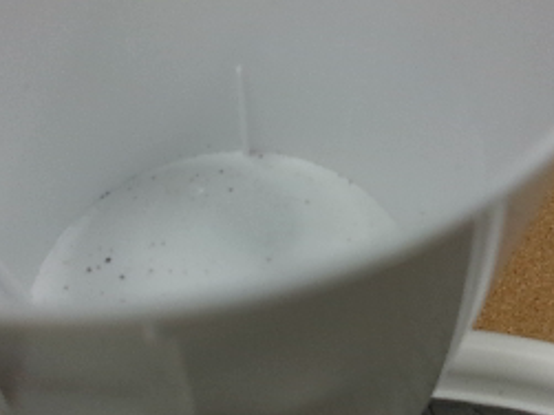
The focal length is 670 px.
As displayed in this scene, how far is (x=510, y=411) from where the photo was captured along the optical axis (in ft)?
0.552

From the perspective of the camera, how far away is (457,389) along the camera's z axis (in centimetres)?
17.1

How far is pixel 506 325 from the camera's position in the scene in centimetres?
39.0

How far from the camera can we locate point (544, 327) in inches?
15.25
